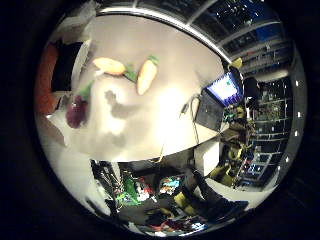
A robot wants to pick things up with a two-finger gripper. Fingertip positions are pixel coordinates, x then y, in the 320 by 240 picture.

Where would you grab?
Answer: [[140, 67], [153, 81]]

